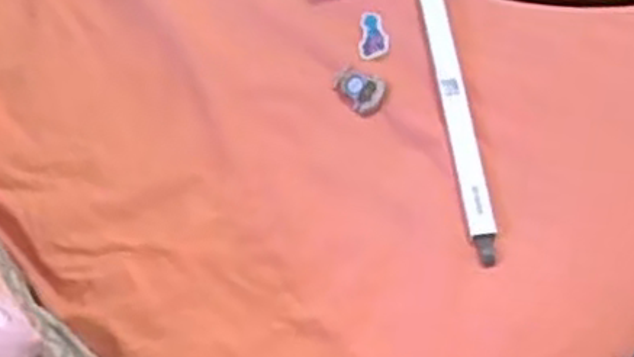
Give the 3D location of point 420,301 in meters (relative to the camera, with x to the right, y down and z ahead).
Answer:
(0.100, 0.119, 0.951)

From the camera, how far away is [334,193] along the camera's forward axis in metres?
1.014

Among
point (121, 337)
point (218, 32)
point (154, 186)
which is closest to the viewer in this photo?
point (121, 337)

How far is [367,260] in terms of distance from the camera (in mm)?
976

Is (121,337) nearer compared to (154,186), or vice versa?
(121,337)

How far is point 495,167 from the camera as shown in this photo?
39.95 inches

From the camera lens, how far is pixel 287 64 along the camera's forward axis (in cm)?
113.9

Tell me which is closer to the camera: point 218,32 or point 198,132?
point 198,132

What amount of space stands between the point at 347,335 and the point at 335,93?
290 millimetres

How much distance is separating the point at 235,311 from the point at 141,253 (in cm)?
11.9

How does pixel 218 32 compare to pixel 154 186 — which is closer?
pixel 154 186

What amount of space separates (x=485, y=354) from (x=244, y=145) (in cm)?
34.9

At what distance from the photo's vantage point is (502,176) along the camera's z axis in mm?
1007

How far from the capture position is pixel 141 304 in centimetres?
96.4

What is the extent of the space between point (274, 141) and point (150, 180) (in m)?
0.141

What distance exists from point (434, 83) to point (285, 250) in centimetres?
26.0

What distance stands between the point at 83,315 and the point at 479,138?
44.3 cm

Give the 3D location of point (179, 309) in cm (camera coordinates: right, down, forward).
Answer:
(-13.5, 12.9, 96.3)

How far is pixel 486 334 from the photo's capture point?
92.5 cm

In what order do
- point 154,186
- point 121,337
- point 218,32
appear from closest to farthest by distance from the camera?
1. point 121,337
2. point 154,186
3. point 218,32

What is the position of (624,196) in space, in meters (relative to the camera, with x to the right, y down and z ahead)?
(0.302, 0.018, 0.957)

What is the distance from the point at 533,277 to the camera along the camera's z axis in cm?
94.4

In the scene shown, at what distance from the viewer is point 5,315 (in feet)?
2.428
